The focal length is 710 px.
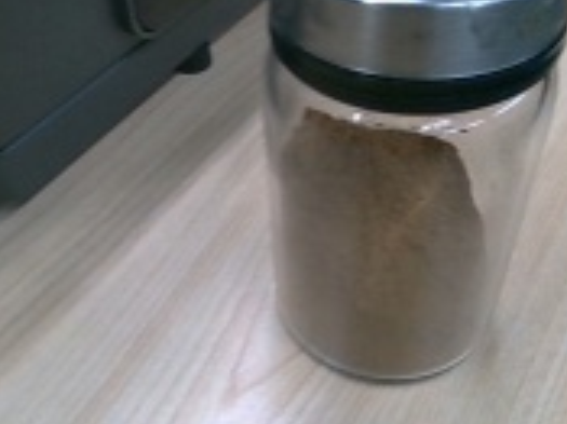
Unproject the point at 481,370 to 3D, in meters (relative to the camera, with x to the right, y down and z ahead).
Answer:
(0.048, 0.039, 0.181)

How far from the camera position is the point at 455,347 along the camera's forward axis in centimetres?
17.8

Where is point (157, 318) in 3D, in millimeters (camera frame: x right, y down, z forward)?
(-35, 30, 193)

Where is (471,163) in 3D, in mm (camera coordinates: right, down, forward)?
(35, -9, 136)

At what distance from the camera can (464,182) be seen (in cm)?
13.9

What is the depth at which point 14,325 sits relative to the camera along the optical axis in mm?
193

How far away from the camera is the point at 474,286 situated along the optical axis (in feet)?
0.543

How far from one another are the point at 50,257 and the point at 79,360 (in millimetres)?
41

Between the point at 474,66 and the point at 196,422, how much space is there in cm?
10.5

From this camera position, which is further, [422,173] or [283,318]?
[283,318]

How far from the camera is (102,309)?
196 millimetres

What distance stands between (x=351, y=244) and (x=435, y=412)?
52 mm

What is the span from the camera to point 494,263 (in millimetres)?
165

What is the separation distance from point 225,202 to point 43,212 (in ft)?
0.198

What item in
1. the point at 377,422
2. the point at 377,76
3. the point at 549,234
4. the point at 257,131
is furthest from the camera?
the point at 257,131

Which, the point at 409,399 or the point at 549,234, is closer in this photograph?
the point at 409,399

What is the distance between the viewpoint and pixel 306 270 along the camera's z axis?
161 millimetres

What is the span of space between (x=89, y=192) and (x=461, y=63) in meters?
0.149

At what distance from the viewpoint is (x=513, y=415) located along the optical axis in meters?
0.172

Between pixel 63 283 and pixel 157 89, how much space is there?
0.099 metres

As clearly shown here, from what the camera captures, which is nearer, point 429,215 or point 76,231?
point 429,215

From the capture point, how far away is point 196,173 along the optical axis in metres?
0.238

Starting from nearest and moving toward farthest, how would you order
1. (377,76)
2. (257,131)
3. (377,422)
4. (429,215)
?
1. (377,76)
2. (429,215)
3. (377,422)
4. (257,131)
